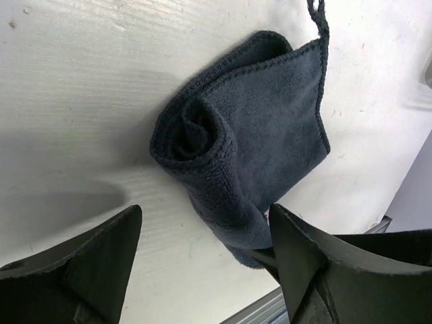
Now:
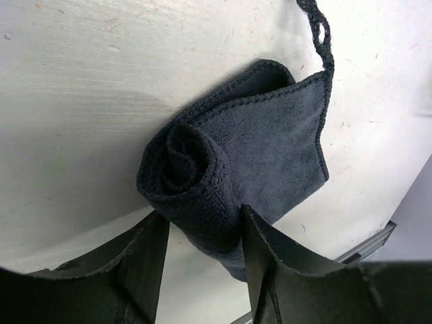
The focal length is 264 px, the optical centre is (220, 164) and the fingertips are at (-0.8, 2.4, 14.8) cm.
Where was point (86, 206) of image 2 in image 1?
[94, 181]
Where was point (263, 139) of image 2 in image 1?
[266, 110]
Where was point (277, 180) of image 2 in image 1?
[281, 153]
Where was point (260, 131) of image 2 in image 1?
[262, 102]
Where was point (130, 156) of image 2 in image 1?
[136, 132]
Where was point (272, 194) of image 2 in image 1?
[276, 167]
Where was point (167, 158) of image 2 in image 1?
[180, 127]
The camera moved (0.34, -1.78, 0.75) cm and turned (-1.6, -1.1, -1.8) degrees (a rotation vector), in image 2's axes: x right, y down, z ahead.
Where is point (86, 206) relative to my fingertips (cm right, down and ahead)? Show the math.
In image 1: (94, 181)
Lens distortion: small
Without the rotation = (94, 181) rotated by (1.6, 1.1, 1.8) degrees = (100, 170)
Shift in y = 170 − 206 = -36 px
Pixels from centre = 170 − 164 = 6 px
Depth = (focal length × move down − pixels from centre × move ahead) / shift = (264 × (-1.78) − 6 × 0.75) / (-36) = (-469.92 − 4.5) / (-36) = -474.42 / (-36) = 13.2 cm
Right of the camera = (x − centre x) × depth / focal length = (86 − 220) × 13.2 / 264 = -6.7 cm
Down from the camera = (y − centre y) × depth / focal length = (206 − 164) × 13.2 / 264 = 2.1 cm
Offset = (right, down, depth) − fingertips = (-6.7, 2.1, 13.2) − (-0.8, 2.4, 14.8) = (-5.9, -0.3, -1.6) cm
Would the fingertips close on that exact spot? no
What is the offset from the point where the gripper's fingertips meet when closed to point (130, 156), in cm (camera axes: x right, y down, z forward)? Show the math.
In image 1: (136, 132)
Lens distortion: small
Without the rotation = (136, 132) rotated by (1.6, 1.1, 1.8) degrees = (142, 122)
Shift in y = 122 − 156 = -34 px
Pixels from centre = 122 − 164 = -42 px
Depth = (focal length × move down − pixels from centre × move ahead) / shift = (264 × (-1.78) − (-42) × 0.75) / (-34) = (-469.92 − (-31.5)) / (-34) = -438.42 / (-34) = 12.9 cm
Right of the camera = (x − centre x) × depth / focal length = (130 − 220) × 12.9 / 264 = -4.4 cm
Down from the camera = (y − centre y) × depth / focal length = (156 − 164) × 12.9 / 264 = -0.4 cm
Offset = (right, down, depth) − fingertips = (-4.4, -0.4, 12.9) − (-0.8, 2.4, 14.8) = (-3.6, -2.8, -1.9) cm
Would the fingertips close on that exact spot? no
